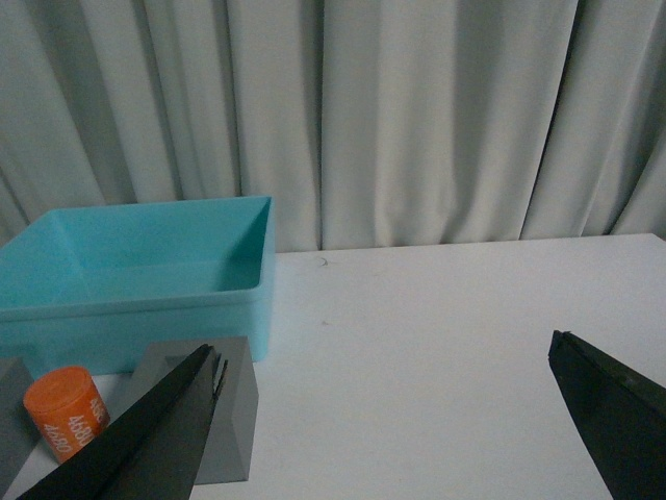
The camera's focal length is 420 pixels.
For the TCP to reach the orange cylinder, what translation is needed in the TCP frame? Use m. That's 0.220 m left, 0.196 m down and 0.144 m forward.
